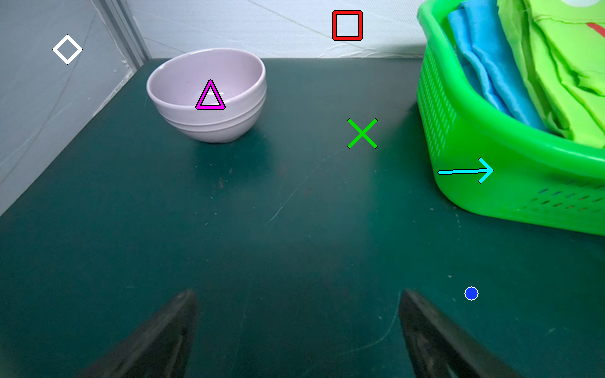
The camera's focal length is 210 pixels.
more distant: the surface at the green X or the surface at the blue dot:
the surface at the green X
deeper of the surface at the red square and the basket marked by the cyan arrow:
the surface at the red square
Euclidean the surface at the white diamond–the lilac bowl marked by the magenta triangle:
222 mm
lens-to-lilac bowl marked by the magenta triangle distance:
264 mm
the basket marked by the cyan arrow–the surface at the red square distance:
328 mm
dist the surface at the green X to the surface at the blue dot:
175 mm
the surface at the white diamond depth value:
291 mm
